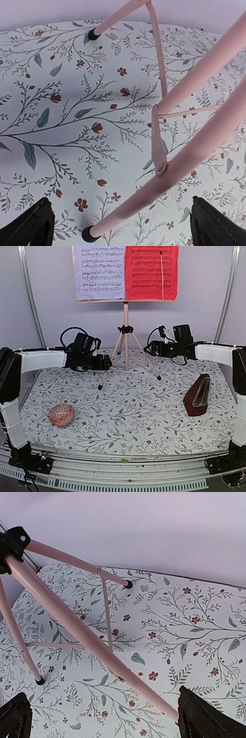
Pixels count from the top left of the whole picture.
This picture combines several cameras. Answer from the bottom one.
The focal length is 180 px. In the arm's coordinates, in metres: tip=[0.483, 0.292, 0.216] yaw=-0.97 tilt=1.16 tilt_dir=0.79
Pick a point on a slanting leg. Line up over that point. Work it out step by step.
Slanting leg: pixel (76, 622)
Where the gripper would land: (156, 718)
Gap right in the picture ~ -0.025 m
Gap up in the picture ~ 0.068 m
Picture right, in the arm's axes = (cos(yaw), sin(yaw)) = (cos(-0.97), sin(-0.97)) = (0.565, -0.825)
Picture up, in the arm's axes = (-sin(yaw), cos(yaw)) = (0.825, 0.565)
Move = gap right * picture right + gap up * picture up = -0.025 * (0.565, -0.825) + 0.068 * (0.825, 0.565) = (0.042, 0.059) m
Target = tip + move = (0.483, 0.292) + (0.042, 0.059) = (0.525, 0.351) m
Distance to move = sqrt(0.042**2 + 0.059**2) = 0.072 m
Lined up already (within 0.02 m)? 0.072 >= 0.02, so no
